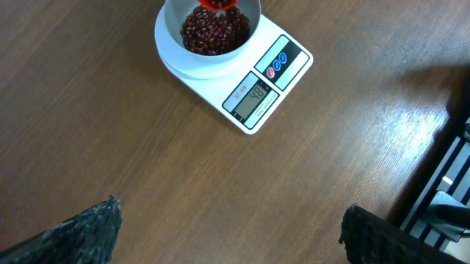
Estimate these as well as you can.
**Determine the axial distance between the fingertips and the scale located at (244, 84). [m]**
Approximately 0.267 metres.

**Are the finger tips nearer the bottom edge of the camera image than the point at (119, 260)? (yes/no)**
No.

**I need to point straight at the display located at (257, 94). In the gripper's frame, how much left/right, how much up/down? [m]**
The gripper should go 0.032 metres right and 0.030 metres down.

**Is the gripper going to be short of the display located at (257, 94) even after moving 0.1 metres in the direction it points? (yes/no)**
Yes

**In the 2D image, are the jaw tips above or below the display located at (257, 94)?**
The jaw tips appear below the display located at (257, 94) in the 2D image.

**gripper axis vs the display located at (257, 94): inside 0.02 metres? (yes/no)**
No

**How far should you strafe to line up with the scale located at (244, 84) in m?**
About 0.013 metres right.

